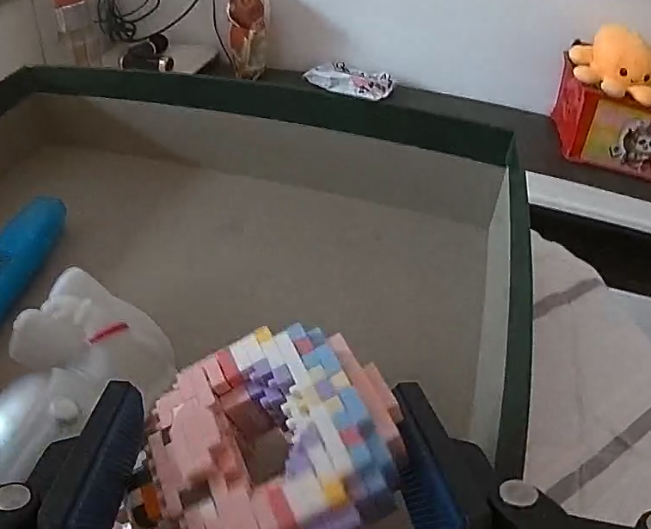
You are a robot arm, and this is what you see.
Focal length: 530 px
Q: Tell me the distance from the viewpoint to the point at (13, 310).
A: 19.4 cm
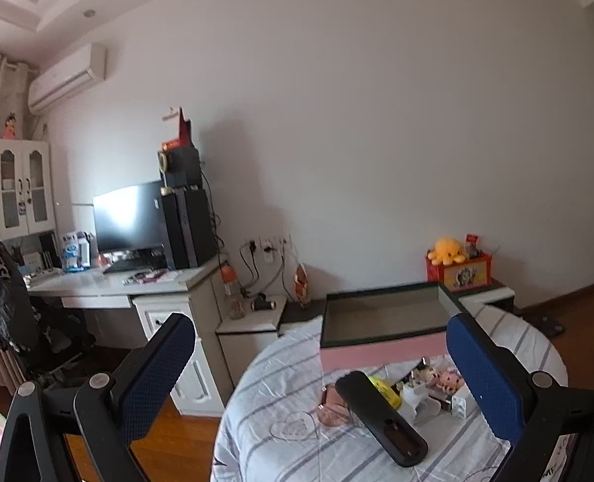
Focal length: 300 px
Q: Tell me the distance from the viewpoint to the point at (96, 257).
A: 176.0 cm
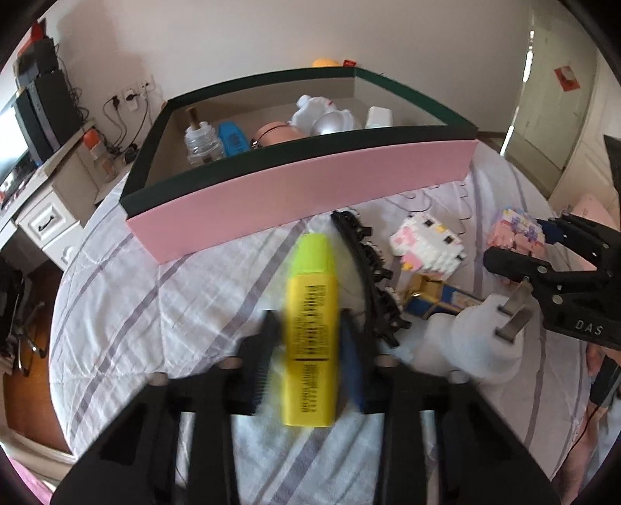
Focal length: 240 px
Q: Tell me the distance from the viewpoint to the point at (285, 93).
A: 28.0 cm
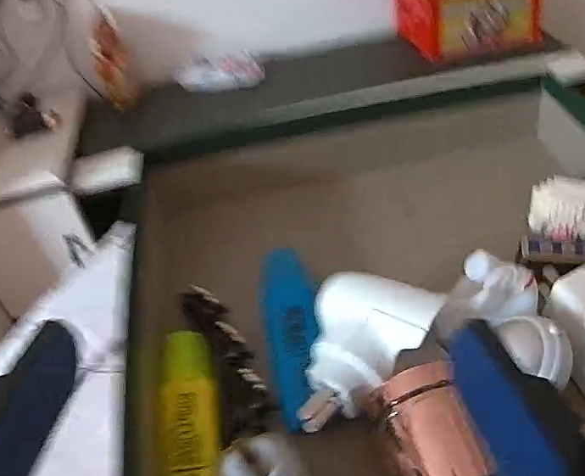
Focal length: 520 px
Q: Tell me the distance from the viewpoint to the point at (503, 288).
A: 20.1 cm
